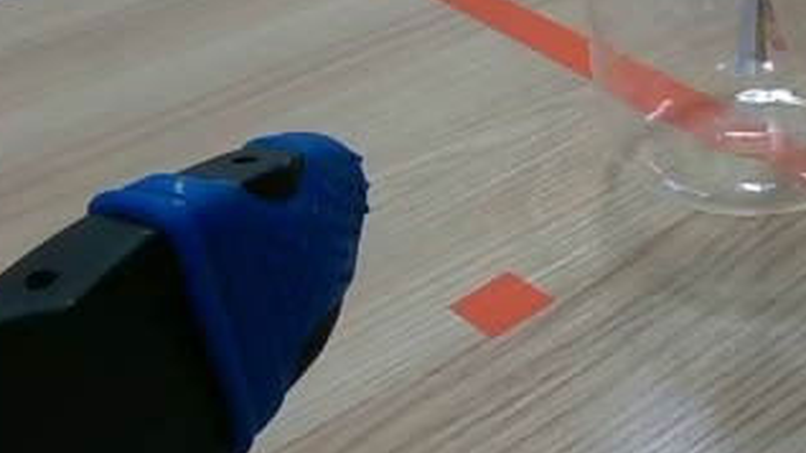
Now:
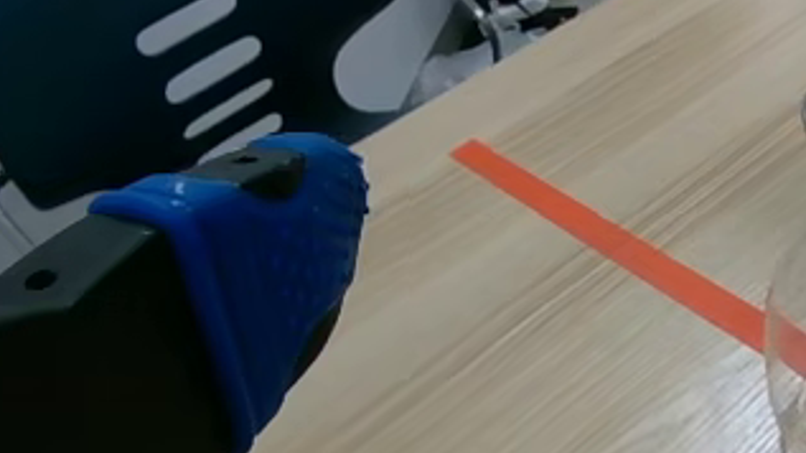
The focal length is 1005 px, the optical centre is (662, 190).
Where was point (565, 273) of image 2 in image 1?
[407, 25]
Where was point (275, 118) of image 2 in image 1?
hidden
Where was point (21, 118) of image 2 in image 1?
out of view
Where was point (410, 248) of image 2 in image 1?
[244, 3]
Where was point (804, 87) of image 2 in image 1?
out of view
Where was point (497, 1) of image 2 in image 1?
out of view
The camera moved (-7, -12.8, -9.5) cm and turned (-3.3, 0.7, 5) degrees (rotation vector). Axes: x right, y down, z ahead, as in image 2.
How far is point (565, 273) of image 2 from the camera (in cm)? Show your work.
Same point in image 1: (407, 25)
Lens distortion: small
Corrected for the turn = (407, 25) rotated by (3.3, -0.7, -5) degrees = (375, -12)
Shift in y = -12 - 273 = -285 px
Pixels from centre = -12 - 190 = -202 px
Depth = (focal length × move down - pixels from centre × move ahead) / shift = (1005 × (-12.8) - (-202) × (-9.5)) / (-285) = (-12864 - 1919) / (-285) = -14783 / (-285) = 51.9 cm
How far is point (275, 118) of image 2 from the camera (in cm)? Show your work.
Same point in image 1: hidden, so can't triangulate
Depth ≈ 113.8 cm
